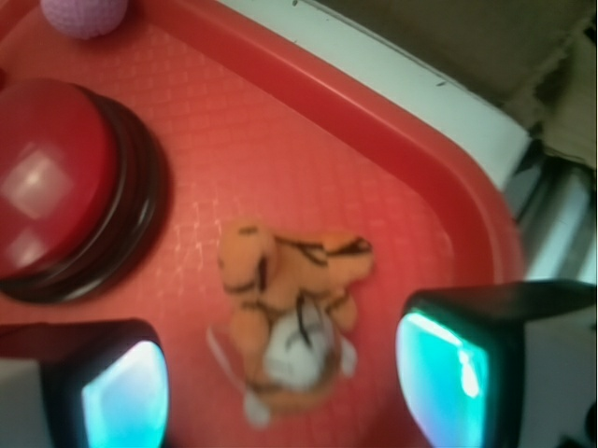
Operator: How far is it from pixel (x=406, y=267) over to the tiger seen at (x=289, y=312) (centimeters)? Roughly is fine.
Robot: 6 centimetres
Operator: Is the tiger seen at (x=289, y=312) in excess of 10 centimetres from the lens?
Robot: no
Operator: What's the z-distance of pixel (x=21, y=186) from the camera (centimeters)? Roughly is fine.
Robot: 9 centimetres
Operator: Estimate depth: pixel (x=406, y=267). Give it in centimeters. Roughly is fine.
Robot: 12 centimetres
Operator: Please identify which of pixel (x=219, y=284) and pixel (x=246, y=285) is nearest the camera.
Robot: pixel (x=246, y=285)
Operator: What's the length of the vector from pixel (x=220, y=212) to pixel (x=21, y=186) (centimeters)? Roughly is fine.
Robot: 7 centimetres
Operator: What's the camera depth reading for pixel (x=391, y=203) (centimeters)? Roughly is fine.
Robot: 12 centimetres
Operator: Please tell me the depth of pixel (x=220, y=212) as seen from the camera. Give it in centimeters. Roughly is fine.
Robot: 13 centimetres
